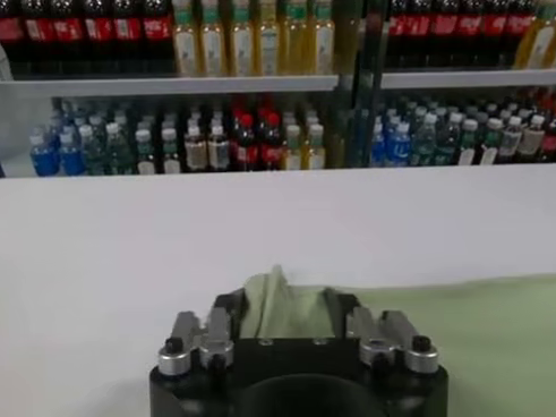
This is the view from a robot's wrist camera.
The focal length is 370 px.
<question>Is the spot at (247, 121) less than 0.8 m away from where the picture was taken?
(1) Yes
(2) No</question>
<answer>(2) No</answer>
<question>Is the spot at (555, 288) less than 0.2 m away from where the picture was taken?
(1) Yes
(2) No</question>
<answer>(2) No</answer>
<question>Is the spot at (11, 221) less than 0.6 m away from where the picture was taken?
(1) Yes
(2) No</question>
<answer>(1) Yes</answer>
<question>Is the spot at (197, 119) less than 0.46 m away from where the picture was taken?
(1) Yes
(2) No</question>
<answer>(2) No</answer>
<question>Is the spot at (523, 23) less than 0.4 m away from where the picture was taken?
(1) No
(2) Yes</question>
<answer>(1) No</answer>
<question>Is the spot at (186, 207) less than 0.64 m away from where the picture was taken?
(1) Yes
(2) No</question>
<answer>(1) Yes</answer>
